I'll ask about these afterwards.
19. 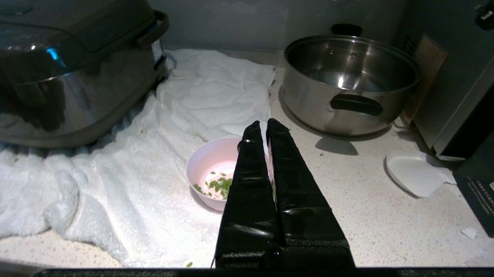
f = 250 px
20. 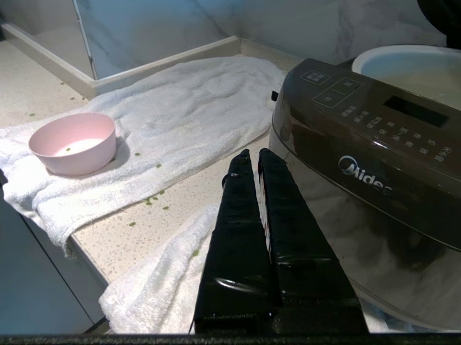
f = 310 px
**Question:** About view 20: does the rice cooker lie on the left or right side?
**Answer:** right

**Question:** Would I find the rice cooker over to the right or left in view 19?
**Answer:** left

